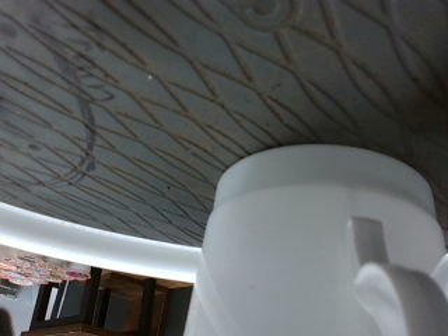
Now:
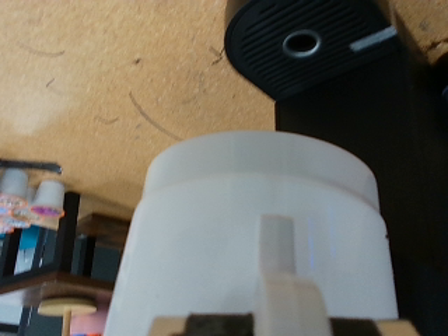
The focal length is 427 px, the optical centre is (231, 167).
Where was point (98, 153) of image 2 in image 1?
hidden
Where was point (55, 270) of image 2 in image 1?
[80, 323]
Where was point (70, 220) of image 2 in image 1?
[95, 283]
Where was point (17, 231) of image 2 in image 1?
[50, 284]
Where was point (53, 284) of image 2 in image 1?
[79, 333]
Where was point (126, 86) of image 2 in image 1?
hidden
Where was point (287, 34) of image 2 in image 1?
hidden
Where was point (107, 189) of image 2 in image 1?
hidden
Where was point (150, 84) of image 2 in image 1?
hidden
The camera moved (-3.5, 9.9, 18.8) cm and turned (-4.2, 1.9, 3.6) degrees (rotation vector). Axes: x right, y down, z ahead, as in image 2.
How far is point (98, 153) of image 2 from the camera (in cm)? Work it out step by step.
Match in image 1: hidden, so can't triangulate
Depth by eye ≈ 57.0 cm
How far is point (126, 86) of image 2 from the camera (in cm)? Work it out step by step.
Match in image 1: hidden, so can't triangulate
Depth by eye ≈ 42.9 cm
